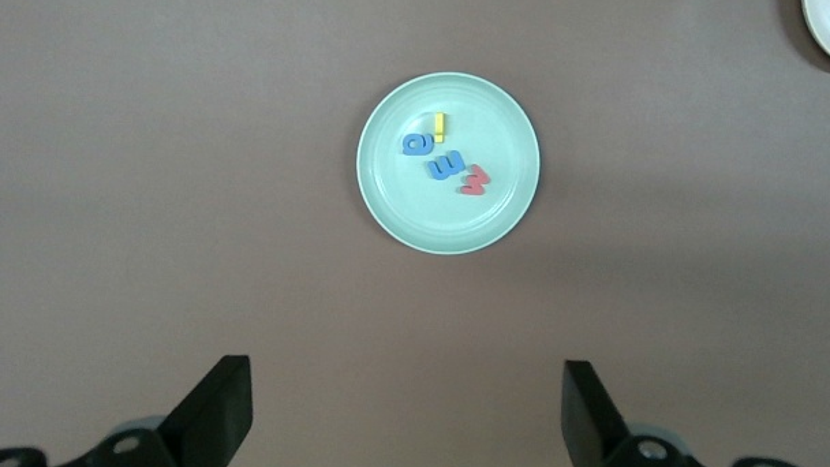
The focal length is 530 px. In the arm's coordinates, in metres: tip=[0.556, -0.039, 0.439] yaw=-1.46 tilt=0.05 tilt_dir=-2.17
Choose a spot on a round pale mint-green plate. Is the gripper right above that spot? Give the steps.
Round pale mint-green plate: at (423, 210)
Spot straight below the gripper: (418, 195)
Offset right in the picture ≈ 0.006 m
Offset up in the picture ≈ -0.018 m
Picture right, in the arm's axes = (cos(yaw), sin(yaw)) = (cos(-1.46), sin(-1.46)) = (0.111, -0.994)
Picture up, in the arm's axes = (-sin(yaw), cos(yaw)) = (0.994, 0.111)
Move = offset right * picture right + offset up * picture up = 0.006 * (0.111, -0.994) + (-0.018) * (0.994, 0.111) = (-0.017, -0.008) m
Goal = tip + move = (0.556, -0.039) + (-0.017, -0.008) = (0.539, -0.047) m
Length of the move = sqrt((-0.017)^2 + (-0.008)^2) = 0.019 m
Lined up (within 0.02 m)? 0.019 < 0.02, so yes
